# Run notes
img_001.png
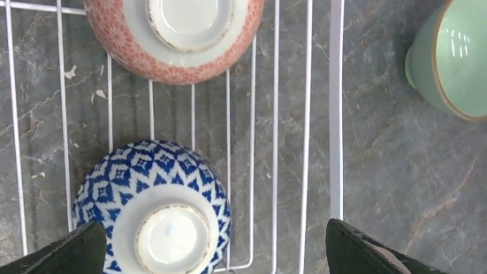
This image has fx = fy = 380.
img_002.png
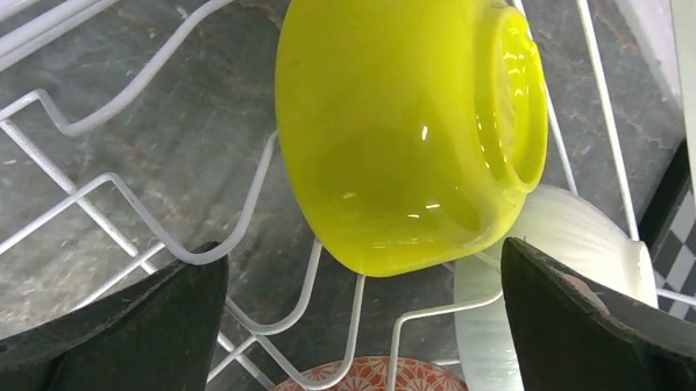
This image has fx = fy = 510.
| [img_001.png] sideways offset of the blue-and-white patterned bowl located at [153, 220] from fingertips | Left by 1.4 in |
